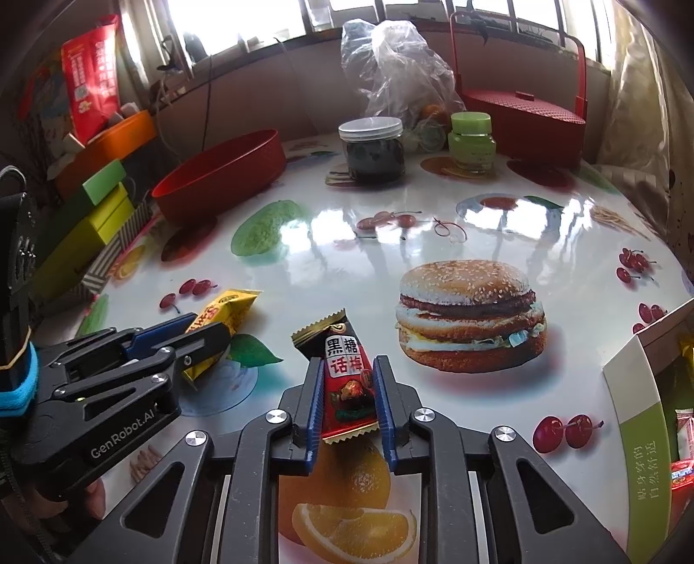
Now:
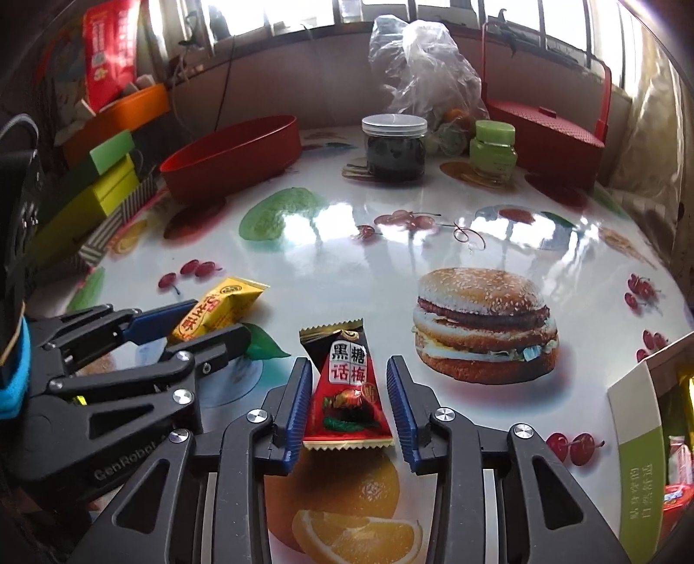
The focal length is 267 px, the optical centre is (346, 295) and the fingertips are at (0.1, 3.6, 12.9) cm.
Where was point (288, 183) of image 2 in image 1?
[274, 196]
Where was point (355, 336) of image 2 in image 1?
[343, 328]
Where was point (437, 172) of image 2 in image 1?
[418, 170]
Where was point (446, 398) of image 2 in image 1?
[430, 392]
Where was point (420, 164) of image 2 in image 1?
[400, 164]
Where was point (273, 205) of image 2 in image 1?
[261, 220]
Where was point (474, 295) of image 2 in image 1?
[456, 287]
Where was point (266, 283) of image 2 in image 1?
[259, 289]
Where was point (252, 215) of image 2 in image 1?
[242, 232]
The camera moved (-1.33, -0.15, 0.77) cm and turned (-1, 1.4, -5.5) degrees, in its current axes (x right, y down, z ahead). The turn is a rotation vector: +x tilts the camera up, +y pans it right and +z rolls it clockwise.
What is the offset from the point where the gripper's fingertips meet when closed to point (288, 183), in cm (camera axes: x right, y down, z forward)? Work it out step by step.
Same point in image 1: (274, 196)
Lens distortion: small
Without the rotation = (274, 196) rotated by (1, -1.4, 5.5) degrees = (277, 183)
Shift in x = 277 - 288 = -11 px
Pixels from centre = 277 - 346 = -69 px
Depth = (focal length * move right - pixels from centre * move ahead) / shift = (267 * (-1.33) - (-69) * 0.77) / (-11) = (-355.11 - (-53.13)) / (-11) = -301.98 / (-11) = 27.5 cm
Right of the camera: about -6.5 cm
Down from the camera: about -12.5 cm
From the fingertips = (right, down, depth) - fingertips = (-6.5, -12.5, 27.5) - (0.1, 3.6, 12.9) = (-6.6, -16.1, 14.6) cm
If I closed now, would that point be between the fingertips? no
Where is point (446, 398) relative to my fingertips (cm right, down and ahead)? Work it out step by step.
Same point in image 1: (430, 392)
Lens distortion: too large to triangulate
Estimated depth: about 11.5 cm
Right of the camera: about 4.8 cm
Down from the camera: about 5.0 cm
From the fingertips = (right, down, depth) - fingertips = (4.8, 5.0, 11.5) - (0.1, 3.6, 12.9) = (4.7, 1.4, -1.4) cm
If I closed now, would that point be between the fingertips? maybe
